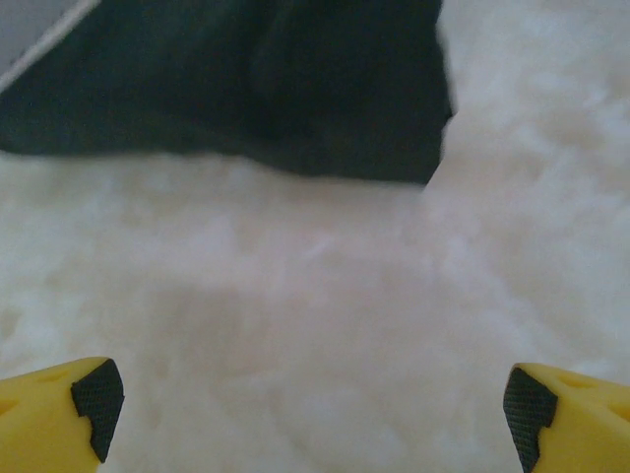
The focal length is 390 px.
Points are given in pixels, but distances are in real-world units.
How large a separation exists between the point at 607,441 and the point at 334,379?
0.314 feet

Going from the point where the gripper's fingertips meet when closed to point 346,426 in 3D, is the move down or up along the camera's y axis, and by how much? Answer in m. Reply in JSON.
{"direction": "down", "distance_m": 0.033}

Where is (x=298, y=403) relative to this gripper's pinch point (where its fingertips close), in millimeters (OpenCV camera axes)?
(-4, 27, 50)

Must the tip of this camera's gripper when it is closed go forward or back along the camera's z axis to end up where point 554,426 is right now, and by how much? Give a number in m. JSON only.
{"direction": "back", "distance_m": 0.017}

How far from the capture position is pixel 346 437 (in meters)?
0.138

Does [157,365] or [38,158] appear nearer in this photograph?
[157,365]

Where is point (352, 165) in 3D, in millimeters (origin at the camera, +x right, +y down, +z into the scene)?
(21, -36, 187)

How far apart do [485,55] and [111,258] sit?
257 mm

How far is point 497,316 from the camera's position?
160 millimetres

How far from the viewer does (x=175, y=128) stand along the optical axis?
17.5cm

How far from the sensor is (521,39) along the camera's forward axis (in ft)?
0.861

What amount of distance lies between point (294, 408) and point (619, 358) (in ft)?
0.419

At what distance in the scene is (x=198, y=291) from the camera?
0.169 metres

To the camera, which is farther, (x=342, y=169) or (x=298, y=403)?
(x=342, y=169)

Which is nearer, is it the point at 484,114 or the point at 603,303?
the point at 603,303

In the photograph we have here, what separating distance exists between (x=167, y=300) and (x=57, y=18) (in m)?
0.284

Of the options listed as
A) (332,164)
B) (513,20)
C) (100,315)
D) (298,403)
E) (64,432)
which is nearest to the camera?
(64,432)

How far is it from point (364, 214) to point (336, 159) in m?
0.030

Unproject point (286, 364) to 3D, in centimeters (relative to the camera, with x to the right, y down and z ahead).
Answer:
(-0.8, 4.9, 15.2)

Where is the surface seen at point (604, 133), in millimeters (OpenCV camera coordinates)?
(165, -59, 214)

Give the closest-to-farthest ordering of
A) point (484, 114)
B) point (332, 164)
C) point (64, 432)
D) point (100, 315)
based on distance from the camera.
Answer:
point (64, 432) < point (100, 315) < point (332, 164) < point (484, 114)

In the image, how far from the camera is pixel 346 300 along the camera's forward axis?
165mm

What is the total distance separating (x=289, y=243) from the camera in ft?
0.593

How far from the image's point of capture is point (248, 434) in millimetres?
139

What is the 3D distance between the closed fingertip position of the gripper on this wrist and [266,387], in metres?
0.060

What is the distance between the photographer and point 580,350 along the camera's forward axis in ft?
0.497

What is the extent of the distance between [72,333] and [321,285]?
0.349 feet
